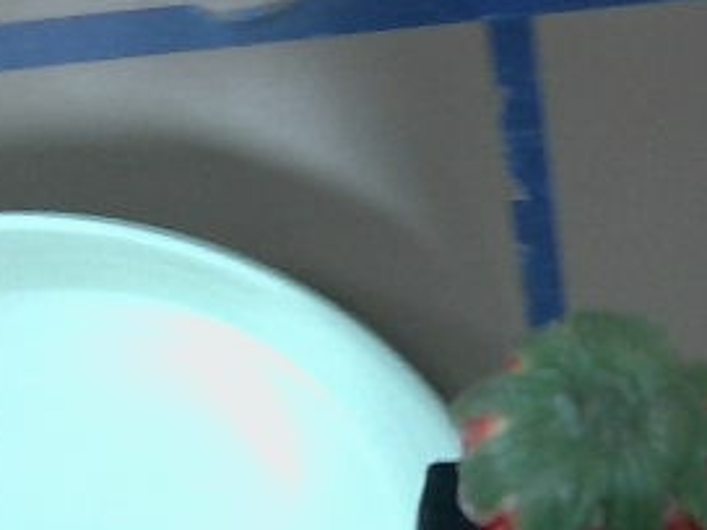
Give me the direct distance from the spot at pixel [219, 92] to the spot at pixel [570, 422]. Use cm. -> 15.3 centimeters
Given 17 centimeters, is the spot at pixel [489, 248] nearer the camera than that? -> No
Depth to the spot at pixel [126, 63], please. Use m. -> 0.261 meters
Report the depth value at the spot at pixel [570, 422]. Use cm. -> 12.9 centimeters
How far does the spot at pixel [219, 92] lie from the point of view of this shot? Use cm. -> 26.2 centimeters
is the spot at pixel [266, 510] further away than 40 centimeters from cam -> No
